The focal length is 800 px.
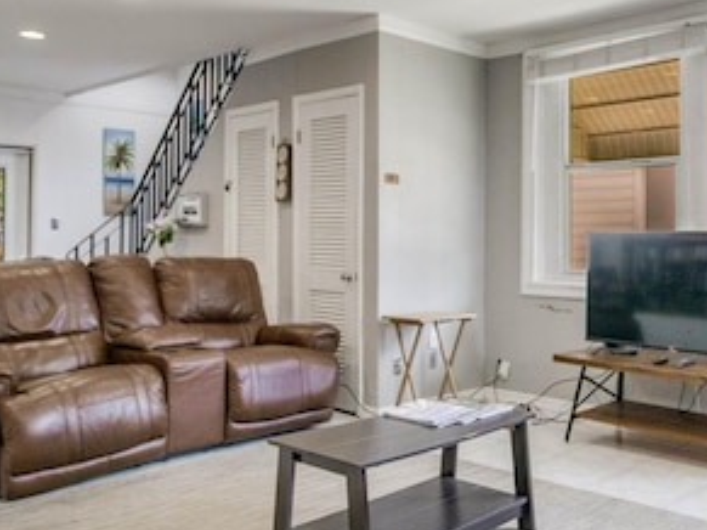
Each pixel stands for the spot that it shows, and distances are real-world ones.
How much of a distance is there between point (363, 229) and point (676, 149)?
2007mm

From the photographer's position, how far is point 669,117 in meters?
4.57

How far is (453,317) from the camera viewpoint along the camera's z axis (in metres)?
4.99

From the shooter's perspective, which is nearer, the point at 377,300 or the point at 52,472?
the point at 52,472

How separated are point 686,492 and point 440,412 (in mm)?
1318

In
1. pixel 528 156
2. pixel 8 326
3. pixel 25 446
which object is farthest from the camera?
pixel 528 156

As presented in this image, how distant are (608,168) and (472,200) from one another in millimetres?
1020

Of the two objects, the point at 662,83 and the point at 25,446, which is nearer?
the point at 25,446

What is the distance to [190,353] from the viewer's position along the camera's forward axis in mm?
4491

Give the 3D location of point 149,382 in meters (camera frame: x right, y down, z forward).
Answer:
(-0.96, 0.58, 4.18)

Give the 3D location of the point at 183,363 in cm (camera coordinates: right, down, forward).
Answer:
(-83, 50, 430)

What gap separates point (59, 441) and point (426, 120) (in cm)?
287

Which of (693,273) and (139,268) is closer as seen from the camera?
(693,273)

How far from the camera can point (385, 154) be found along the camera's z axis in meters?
5.07

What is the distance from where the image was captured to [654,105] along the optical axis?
4.66 m

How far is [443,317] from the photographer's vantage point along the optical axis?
4949 mm

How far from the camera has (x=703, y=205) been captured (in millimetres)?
4227

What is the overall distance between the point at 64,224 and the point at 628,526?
6657 mm

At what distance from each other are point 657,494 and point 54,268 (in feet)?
11.2

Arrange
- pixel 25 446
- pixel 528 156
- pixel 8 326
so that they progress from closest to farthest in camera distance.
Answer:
pixel 25 446 → pixel 8 326 → pixel 528 156

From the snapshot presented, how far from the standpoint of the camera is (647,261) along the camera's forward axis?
4151 mm

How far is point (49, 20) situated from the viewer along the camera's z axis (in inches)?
218

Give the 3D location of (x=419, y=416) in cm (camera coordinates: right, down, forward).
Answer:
(25, 55, 290)
